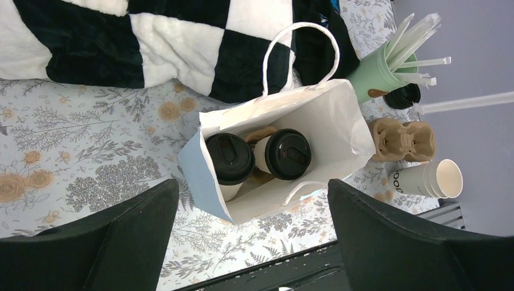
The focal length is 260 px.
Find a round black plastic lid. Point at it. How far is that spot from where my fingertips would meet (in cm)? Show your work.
Where the fingertips would meet: pixel (254, 181), depth ≈ 14.9 cm
Round black plastic lid: pixel (288, 156), depth ≈ 43.9 cm
Forward = object depth - fingertip depth = 43.9 - 14.9 = 29.0 cm
Right of the fingertips ≈ 5.2 cm
Down from the fingertips ≈ -0.6 cm
Total distance = √(forward² + right² + down²) = √(29.0² + 5.2² + (-0.6)²) = 29.5 cm
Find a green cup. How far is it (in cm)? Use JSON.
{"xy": [373, 81], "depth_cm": 60.1}
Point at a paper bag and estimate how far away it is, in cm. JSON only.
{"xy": [316, 109], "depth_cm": 42.3}
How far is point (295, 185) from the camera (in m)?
0.41
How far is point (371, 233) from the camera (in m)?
0.09
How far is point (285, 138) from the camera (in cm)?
43.8
